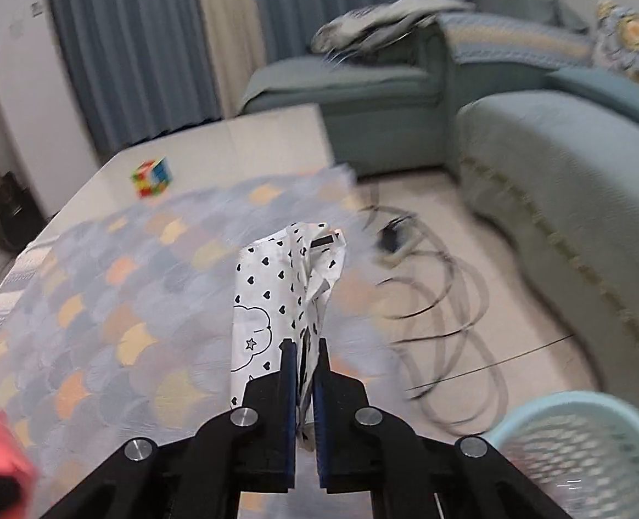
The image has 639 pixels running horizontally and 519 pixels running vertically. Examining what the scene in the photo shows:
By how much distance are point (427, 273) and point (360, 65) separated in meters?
0.892

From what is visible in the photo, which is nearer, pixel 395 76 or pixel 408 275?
pixel 408 275

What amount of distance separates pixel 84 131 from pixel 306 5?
1553mm

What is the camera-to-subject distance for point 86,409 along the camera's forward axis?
243mm

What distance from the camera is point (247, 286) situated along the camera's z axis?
137mm

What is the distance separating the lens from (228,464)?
0.198 ft

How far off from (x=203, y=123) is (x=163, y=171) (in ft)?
5.268

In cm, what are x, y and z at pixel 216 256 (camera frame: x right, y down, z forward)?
(-12.4, -0.4, 39.8)

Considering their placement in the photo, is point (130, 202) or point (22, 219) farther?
point (22, 219)

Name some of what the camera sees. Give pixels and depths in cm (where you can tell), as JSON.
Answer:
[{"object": "pink packet", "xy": [3, 468]}, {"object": "blue sofa", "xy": [580, 188], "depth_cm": 52.7}, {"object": "basket", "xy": [597, 468]}]

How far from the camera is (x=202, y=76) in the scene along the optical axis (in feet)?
5.916

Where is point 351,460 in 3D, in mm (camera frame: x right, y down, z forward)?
(8, 45, 67)

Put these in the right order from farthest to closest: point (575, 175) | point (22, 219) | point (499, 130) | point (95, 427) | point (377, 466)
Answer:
1. point (22, 219)
2. point (499, 130)
3. point (575, 175)
4. point (95, 427)
5. point (377, 466)

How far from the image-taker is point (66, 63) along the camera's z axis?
1484 mm

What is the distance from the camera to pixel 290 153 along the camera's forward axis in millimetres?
652

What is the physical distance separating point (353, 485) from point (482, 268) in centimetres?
93.1

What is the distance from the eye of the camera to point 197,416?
237mm

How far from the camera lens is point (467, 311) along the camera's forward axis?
775 mm
